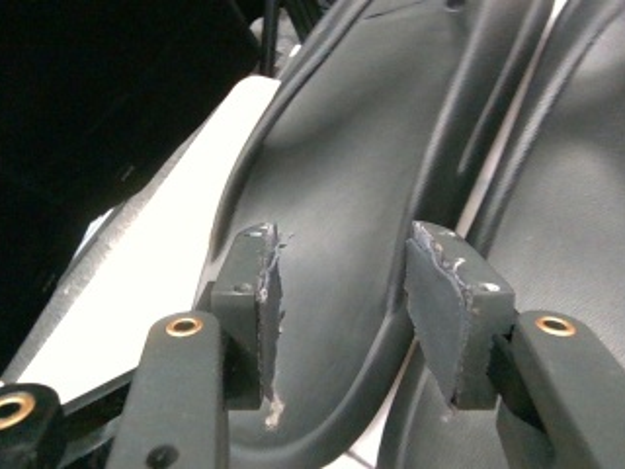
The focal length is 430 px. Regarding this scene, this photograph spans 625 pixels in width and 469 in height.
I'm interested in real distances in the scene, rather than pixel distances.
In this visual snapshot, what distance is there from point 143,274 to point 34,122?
2.478ft

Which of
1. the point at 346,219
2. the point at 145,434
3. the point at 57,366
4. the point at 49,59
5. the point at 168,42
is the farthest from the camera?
the point at 168,42

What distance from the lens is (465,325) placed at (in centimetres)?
7.2

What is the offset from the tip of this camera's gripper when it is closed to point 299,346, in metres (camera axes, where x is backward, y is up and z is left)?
(-0.068, -0.041, 0.013)

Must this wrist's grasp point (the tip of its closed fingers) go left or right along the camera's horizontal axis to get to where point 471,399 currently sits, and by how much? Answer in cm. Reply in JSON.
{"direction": "right", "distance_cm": 2.0}

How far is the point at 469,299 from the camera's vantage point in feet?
0.233

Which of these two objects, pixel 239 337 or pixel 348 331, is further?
pixel 348 331

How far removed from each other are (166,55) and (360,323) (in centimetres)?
118.0

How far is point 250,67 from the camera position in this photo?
1.409 metres

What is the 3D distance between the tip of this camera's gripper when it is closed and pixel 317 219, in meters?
0.091

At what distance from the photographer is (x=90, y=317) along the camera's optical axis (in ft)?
1.492

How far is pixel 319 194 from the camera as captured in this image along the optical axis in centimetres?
20.8

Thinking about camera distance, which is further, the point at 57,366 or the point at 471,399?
the point at 57,366

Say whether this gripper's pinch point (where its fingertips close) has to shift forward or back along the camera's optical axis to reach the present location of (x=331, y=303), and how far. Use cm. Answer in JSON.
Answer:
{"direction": "forward", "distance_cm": 7.1}

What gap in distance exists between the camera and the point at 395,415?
0.162 meters

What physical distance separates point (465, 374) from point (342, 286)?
0.111m

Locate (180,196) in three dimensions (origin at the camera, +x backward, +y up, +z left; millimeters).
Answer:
(-486, 44, 151)

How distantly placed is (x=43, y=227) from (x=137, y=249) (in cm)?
80.5

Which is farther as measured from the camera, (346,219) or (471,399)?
(346,219)

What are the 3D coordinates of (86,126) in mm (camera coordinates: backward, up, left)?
(-1065, 274, 571)

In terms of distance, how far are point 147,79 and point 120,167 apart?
25.4 cm

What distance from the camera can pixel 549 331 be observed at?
0.220 ft

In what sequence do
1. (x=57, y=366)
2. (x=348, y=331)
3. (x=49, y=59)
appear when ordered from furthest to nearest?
(x=49, y=59), (x=57, y=366), (x=348, y=331)

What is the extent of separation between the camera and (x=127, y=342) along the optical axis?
423 millimetres

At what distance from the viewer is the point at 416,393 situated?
162mm

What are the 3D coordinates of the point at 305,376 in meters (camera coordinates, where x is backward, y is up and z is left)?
(-0.174, -0.058, 0.003)

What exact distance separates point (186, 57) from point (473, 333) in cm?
129.5
